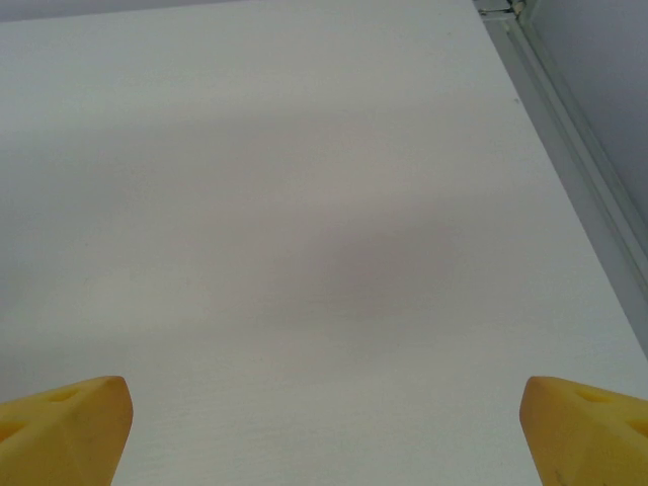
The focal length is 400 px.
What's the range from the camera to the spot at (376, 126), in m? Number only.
0.361

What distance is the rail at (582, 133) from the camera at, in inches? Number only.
14.7

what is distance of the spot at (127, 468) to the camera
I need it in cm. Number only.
23.6

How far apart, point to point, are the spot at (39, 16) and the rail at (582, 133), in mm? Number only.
605

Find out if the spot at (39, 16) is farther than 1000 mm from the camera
No

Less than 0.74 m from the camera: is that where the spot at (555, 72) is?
Yes

